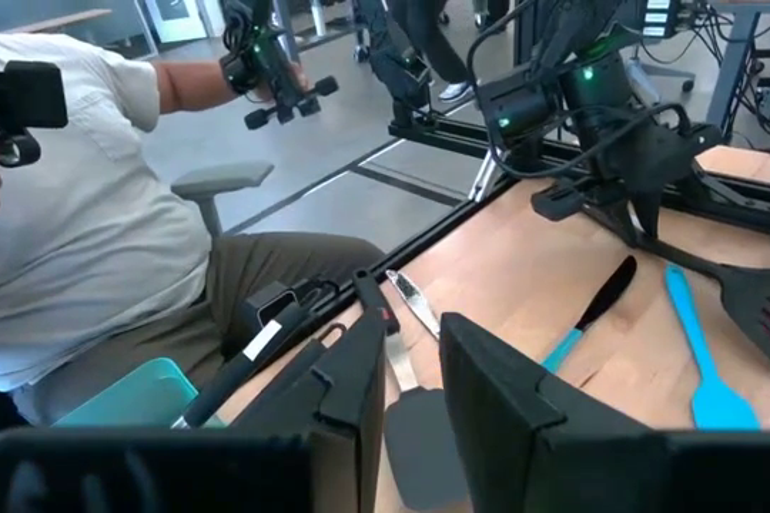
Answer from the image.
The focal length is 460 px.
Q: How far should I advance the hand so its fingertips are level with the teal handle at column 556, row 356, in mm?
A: 245 mm
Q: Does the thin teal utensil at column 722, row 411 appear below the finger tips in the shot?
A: yes
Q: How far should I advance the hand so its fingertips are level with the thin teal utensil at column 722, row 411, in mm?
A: 178 mm
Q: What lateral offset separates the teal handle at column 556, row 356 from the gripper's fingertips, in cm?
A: 14.7 cm right
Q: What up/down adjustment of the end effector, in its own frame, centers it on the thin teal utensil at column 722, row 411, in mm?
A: 168 mm down
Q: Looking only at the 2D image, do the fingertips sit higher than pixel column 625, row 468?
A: yes
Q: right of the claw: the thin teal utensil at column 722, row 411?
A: yes
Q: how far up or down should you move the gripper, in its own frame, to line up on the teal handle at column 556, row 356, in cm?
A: 16.6 cm down
